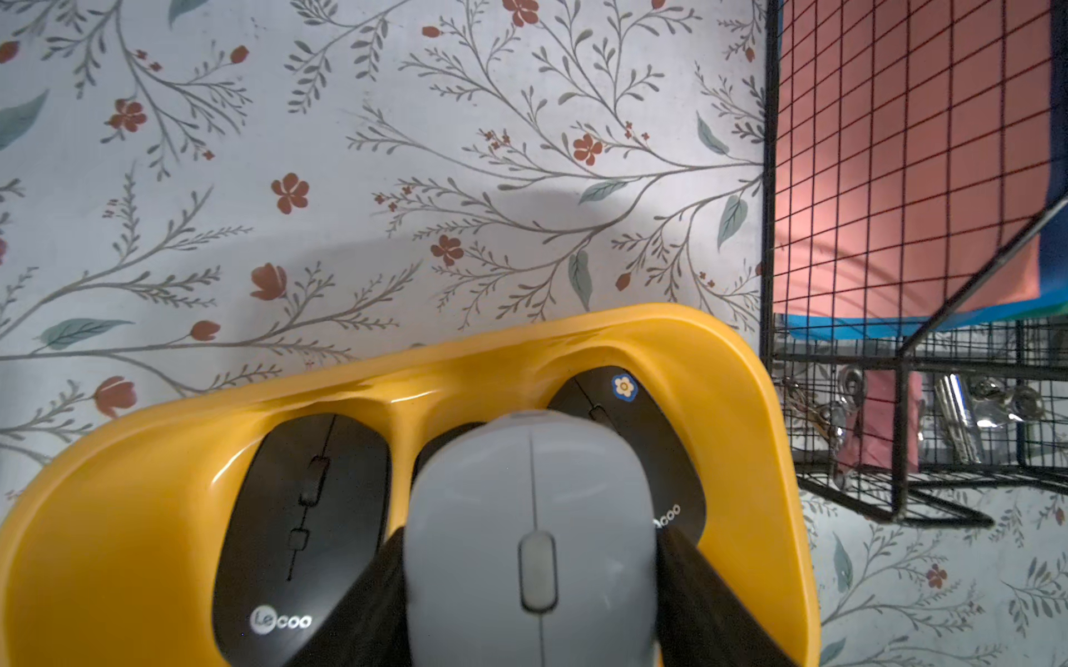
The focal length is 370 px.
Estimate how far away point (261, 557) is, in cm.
13.4
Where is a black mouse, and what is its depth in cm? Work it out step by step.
Pixel: (606, 397)
Edges: (576, 375), (705, 513)
Apparent size = sqrt((705 - 576)**2 + (513 - 375)**2) = 189 px
Physical size ~ 8.1 cm
Depth = focal length * physical size / apparent size = 370 * 8.1 / 189 = 15.9 cm
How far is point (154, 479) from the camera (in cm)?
13.1
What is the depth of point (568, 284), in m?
0.19
